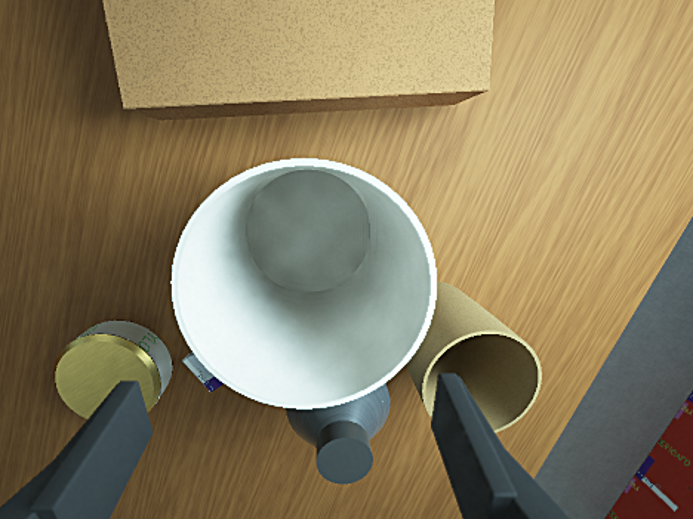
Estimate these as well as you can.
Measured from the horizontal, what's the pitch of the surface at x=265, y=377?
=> about 89°
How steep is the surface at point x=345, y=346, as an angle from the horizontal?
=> about 89°
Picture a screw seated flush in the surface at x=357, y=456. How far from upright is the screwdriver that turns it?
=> about 0°
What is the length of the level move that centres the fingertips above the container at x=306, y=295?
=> about 0.016 m
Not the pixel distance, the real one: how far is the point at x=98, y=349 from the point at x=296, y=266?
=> about 0.170 m
